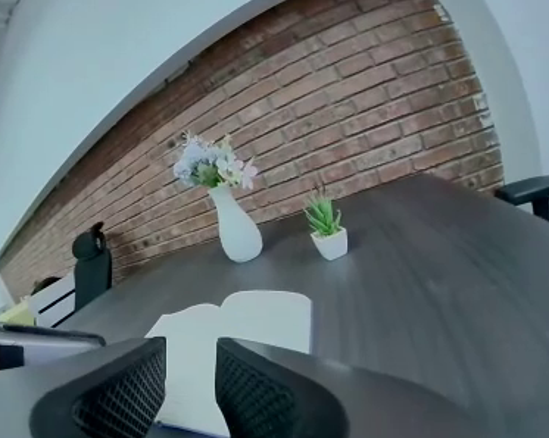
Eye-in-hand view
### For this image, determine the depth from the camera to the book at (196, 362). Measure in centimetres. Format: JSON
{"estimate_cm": 24.5}

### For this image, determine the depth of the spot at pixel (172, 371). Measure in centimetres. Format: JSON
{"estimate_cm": 23.3}

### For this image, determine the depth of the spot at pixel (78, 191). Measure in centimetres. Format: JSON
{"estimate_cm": 97.7}

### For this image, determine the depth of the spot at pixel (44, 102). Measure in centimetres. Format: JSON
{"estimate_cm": 69.7}

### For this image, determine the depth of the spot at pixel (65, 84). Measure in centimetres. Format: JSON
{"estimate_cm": 66.3}

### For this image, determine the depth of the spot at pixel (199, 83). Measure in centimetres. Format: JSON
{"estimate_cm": 75.1}

